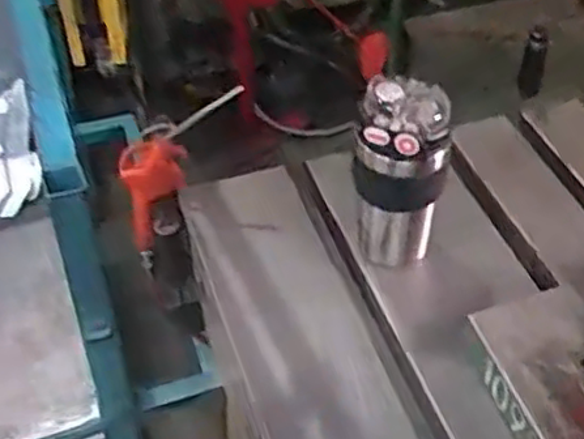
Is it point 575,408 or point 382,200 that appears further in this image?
point 382,200

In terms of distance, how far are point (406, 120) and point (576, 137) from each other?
0.300m

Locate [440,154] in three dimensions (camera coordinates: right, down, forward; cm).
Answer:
(12.8, -5.5, 68.2)

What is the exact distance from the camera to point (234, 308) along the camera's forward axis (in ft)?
2.375

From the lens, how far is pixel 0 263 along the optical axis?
120.3 centimetres

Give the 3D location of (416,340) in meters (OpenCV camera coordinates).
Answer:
(0.109, 0.105, 0.706)

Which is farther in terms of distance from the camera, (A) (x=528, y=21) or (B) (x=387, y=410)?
(A) (x=528, y=21)

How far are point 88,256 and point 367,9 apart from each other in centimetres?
164.0

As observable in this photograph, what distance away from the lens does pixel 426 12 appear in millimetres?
2338

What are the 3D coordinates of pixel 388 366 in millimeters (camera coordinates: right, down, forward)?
(83, 124, 689)

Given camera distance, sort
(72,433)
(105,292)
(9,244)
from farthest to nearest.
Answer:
(9,244), (72,433), (105,292)

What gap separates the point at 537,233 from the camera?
2.513 feet

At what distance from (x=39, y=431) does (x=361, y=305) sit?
0.534 meters

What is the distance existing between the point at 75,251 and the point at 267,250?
0.259 meters

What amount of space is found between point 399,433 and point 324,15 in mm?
1895

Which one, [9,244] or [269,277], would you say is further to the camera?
[9,244]

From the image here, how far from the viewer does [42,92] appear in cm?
128.4

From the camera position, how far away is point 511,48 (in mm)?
2542

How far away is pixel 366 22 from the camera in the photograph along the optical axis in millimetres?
2418

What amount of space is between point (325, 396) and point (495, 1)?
79.25 inches

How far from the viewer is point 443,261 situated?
0.765 m

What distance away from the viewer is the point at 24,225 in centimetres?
125.7

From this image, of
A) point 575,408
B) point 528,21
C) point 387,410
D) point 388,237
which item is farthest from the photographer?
point 528,21
